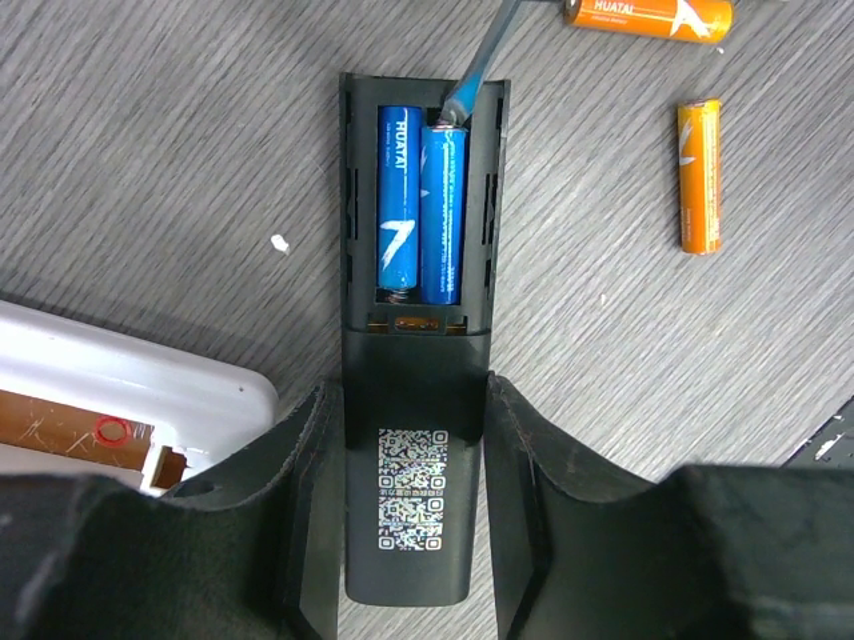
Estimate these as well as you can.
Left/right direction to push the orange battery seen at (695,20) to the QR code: left.
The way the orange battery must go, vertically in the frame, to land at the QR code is down.
